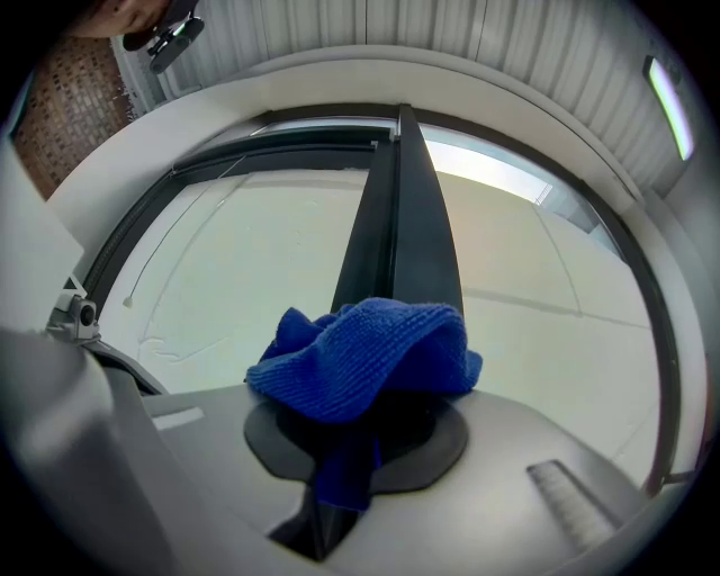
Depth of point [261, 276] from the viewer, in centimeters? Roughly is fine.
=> About 25 cm.
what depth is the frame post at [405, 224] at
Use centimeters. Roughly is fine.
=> About 16 cm.
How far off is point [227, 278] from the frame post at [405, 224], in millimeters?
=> About 292 mm.
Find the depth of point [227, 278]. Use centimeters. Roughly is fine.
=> About 25 cm.
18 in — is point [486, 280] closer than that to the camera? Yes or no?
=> Yes.
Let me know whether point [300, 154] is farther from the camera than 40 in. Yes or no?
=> No.
